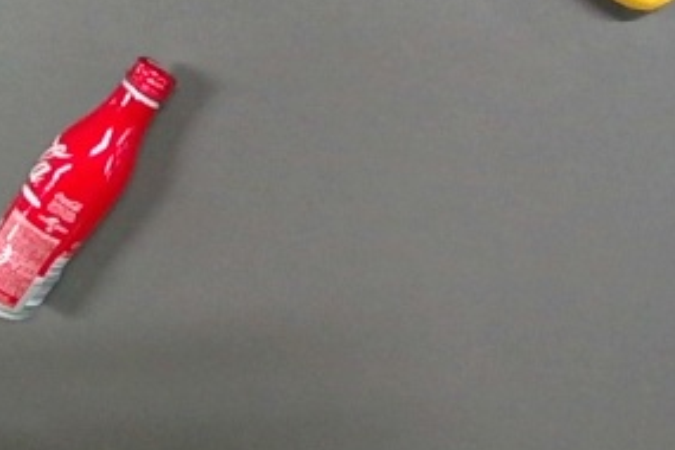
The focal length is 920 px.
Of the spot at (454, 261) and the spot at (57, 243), the spot at (57, 243) is higher.
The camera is 24 inches above the table.
